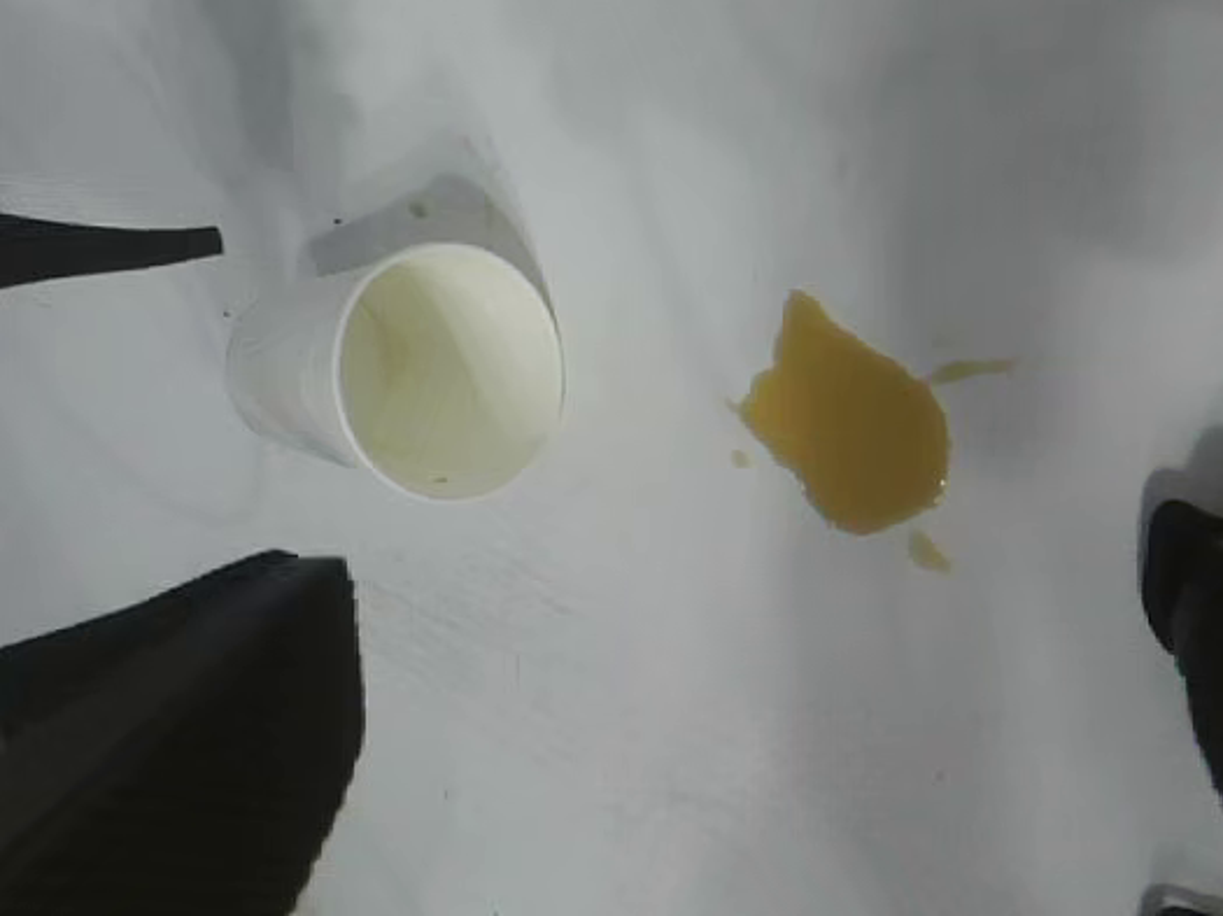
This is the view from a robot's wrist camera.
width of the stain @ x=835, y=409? around 52 mm
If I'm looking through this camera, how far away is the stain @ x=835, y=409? around 291 mm
